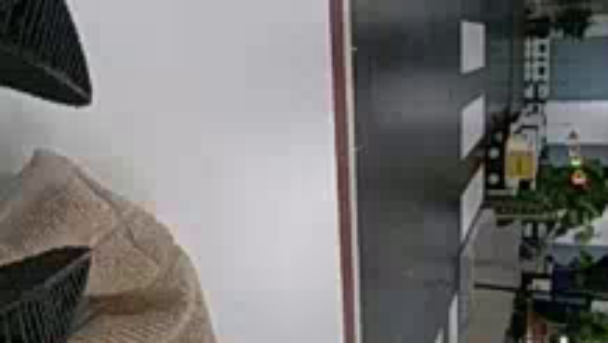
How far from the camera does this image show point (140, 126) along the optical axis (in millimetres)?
340

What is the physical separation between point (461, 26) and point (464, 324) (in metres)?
3.25

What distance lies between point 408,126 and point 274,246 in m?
3.97

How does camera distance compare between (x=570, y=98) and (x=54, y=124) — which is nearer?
(x=54, y=124)

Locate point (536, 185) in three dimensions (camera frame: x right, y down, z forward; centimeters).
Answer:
(349.4, 21.2, 907.1)

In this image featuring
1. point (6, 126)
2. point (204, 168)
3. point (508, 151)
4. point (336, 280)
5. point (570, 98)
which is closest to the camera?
point (6, 126)

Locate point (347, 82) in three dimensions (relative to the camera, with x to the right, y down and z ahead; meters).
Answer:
(0.217, -0.449, 3.053)

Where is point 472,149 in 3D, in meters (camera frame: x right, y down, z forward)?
(2.050, -0.270, 7.364)

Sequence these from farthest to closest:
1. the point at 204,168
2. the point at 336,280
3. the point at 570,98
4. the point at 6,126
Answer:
the point at 570,98
the point at 336,280
the point at 204,168
the point at 6,126

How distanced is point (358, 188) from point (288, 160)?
2816 mm

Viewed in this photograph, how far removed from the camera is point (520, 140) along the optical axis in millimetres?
8534

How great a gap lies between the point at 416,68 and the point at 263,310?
427.1cm

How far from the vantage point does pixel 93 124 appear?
0.32 m

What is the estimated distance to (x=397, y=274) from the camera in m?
4.17

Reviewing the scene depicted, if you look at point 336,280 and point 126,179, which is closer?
point 126,179

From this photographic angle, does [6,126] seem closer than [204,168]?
Yes

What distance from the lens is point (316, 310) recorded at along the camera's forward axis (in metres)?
0.53

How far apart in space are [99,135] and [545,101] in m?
15.44

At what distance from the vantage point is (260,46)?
0.43 meters

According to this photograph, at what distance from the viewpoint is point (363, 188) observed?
3379mm

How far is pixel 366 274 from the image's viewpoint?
346.4cm

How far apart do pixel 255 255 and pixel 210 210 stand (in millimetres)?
62

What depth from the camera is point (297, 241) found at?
0.49 m
